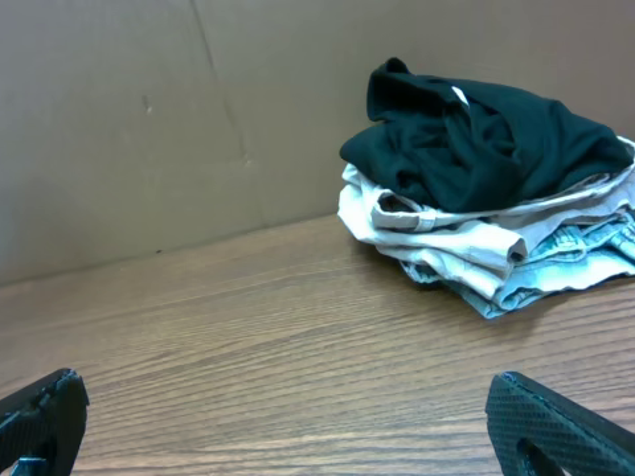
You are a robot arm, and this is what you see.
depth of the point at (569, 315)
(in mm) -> It's roughly 351 millimetres from the lens.
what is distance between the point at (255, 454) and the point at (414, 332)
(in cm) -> Looks like 16.3 centimetres.
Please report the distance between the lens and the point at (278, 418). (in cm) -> 32.4 centimetres.
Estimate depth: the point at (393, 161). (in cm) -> Close to 37.8 centimetres.
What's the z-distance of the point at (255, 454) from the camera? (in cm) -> Approximately 30.1 centimetres.
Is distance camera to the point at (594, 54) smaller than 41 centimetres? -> no
